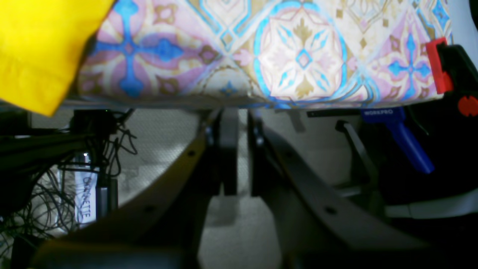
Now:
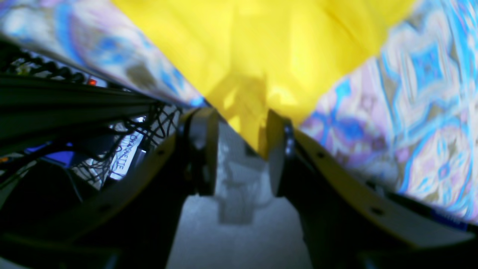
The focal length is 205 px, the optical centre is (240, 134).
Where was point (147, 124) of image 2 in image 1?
[96, 161]
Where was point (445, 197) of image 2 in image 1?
[320, 84]
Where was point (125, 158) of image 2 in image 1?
[88, 204]
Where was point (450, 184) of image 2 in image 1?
[321, 68]
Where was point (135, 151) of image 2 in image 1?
[95, 193]
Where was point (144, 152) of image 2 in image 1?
[105, 190]
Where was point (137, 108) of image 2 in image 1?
[62, 147]
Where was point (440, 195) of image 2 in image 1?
[313, 84]
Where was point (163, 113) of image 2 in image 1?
[109, 143]
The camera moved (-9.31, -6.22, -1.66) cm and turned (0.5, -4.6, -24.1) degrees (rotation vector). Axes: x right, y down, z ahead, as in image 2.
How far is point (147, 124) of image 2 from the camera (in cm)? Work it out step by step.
In image 1: (96, 161)
Lens distortion: small
Without the rotation = (96, 161) rotated by (-0.5, 4.6, 24.1) degrees = (120, 107)
Parallax in x = 120 - 147 = -27 px
Pixels from centre = 120 - 240 = -120 px
Depth = (focal length * move right - pixels from centre * move ahead) / parallax = (205 * (-9.31) - (-120) * (-1.66)) / (-27) = (-1908.55 - 199.2) / (-27) = -2107.75 / (-27) = 78.1 cm
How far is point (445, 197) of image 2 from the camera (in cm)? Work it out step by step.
In image 1: (320, 84)
Lens distortion: small
Without the rotation = (320, 84) rotated by (-0.5, 4.6, 24.1) degrees = (353, 126)
Parallax in x = 353 - 445 = -92 px
Pixels from centre = 353 - 240 = 113 px
Depth = (focal length * move right - pixels from centre * move ahead) / parallax = (205 * (-9.31) - 113 * (-1.66)) / (-92) = (-1908.55 - (-187.58)) / (-92) = -1720.97 / (-92) = 18.7 cm
